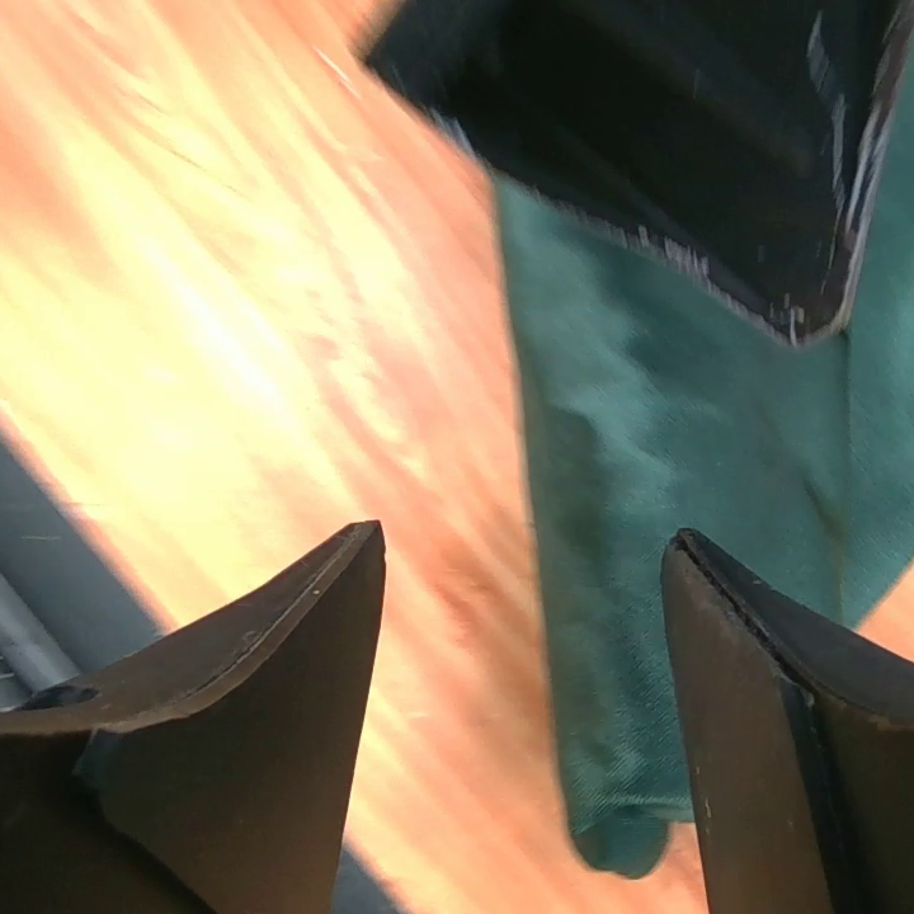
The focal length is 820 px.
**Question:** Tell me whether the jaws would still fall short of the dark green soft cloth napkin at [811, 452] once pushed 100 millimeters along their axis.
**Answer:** No

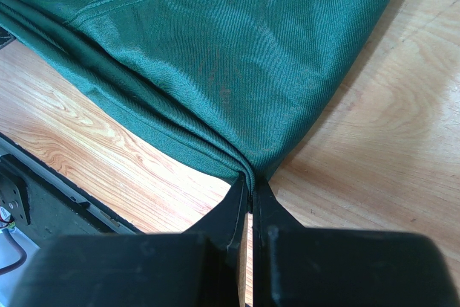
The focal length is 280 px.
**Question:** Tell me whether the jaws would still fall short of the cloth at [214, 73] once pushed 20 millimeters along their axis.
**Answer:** Yes

